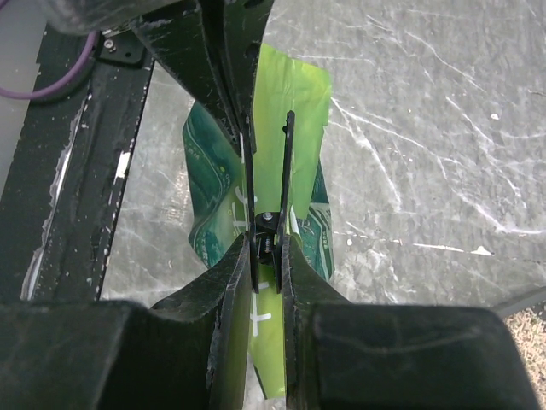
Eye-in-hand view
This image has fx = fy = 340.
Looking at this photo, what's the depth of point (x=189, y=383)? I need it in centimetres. 5.7
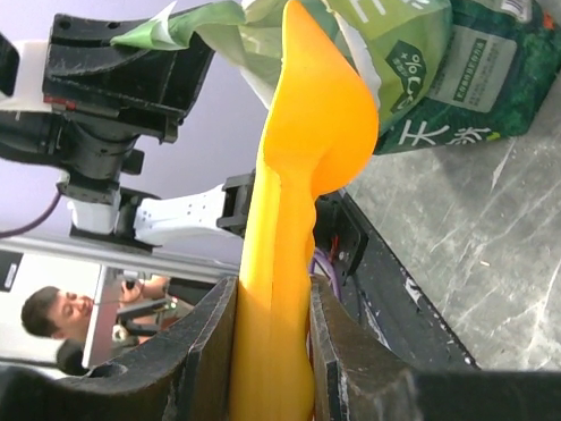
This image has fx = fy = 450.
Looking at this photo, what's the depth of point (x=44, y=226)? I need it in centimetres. 81.7
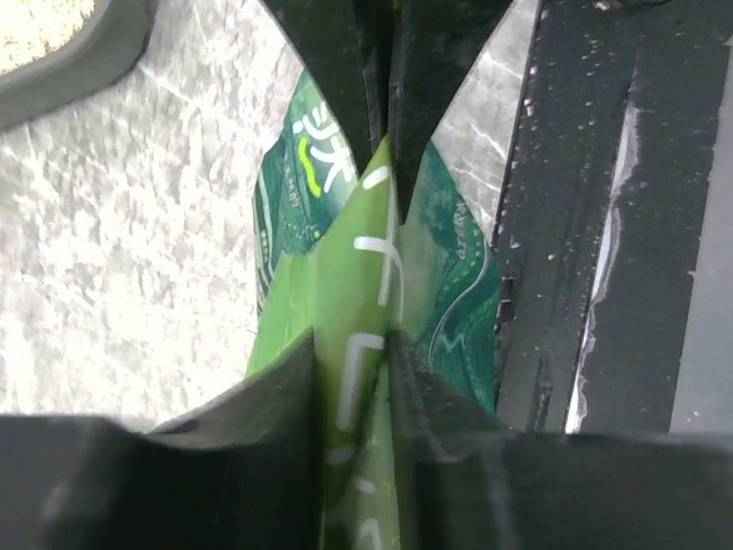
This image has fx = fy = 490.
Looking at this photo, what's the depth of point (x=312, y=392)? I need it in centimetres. 12.2
